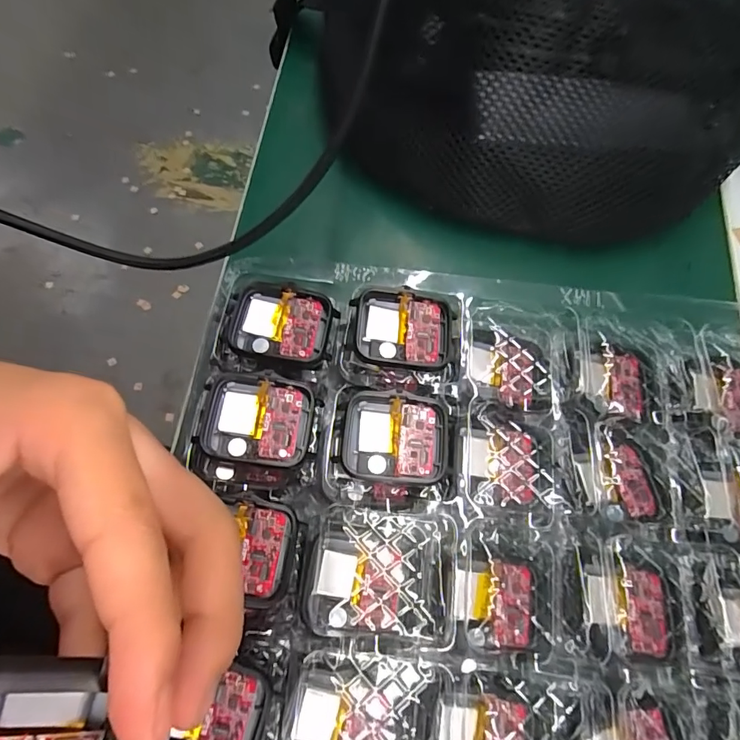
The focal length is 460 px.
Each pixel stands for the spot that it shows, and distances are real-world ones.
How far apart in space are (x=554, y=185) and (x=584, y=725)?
0.24 metres

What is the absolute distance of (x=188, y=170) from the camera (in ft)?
3.51

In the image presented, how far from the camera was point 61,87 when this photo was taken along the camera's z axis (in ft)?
3.70

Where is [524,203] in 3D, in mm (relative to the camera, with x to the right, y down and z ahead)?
(84, -91, 252)

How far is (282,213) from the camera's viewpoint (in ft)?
0.66

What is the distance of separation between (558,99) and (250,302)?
0.583ft

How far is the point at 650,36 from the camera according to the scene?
0.23 meters

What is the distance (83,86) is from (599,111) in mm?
1353

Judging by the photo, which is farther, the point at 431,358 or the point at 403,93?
the point at 403,93

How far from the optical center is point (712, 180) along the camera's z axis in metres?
0.25

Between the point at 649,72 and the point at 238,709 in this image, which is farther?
the point at 649,72

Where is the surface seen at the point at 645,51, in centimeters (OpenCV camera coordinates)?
(14.2, -16.4, 23.7)

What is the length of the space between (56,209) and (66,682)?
118.4 centimetres

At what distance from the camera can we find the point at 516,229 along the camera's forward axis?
266mm

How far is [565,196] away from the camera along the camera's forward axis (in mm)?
248

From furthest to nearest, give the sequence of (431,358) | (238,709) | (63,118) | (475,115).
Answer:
(63,118), (475,115), (431,358), (238,709)

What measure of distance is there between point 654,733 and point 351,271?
22.0cm

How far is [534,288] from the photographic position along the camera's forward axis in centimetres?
21.7

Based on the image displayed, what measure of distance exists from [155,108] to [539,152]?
1.21m

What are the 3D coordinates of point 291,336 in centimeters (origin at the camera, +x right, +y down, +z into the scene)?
(-3.5, -1.5, 20.6)

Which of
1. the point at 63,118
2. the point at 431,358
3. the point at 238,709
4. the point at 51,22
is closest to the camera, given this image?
the point at 238,709

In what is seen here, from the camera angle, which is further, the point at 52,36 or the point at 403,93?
the point at 52,36

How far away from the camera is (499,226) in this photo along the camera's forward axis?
0.27 metres
